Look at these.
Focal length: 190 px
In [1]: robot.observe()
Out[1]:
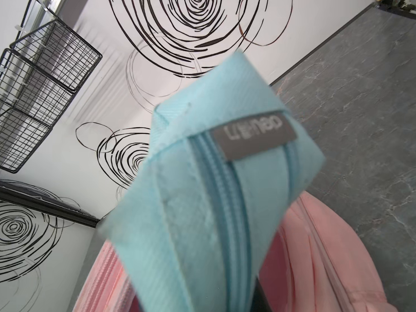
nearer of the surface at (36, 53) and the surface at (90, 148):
surface at (36, 53)
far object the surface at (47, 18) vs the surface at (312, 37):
surface at (312, 37)
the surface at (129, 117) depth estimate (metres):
0.577
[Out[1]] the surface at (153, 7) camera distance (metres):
0.400
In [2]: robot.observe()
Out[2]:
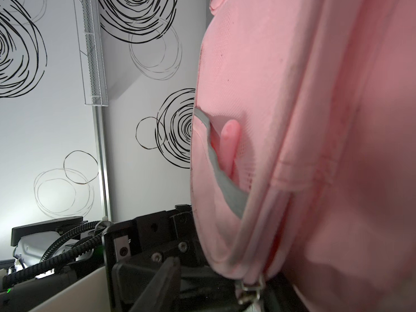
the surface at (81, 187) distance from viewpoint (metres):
0.759
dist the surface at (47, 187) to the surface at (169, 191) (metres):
0.446
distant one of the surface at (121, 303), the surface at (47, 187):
surface at (47, 187)
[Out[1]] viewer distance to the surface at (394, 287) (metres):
0.178
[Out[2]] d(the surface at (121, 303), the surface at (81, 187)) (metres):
0.780
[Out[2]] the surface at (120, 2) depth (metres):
0.674
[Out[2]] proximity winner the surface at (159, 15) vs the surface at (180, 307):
surface at (180, 307)
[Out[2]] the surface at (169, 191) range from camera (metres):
0.837
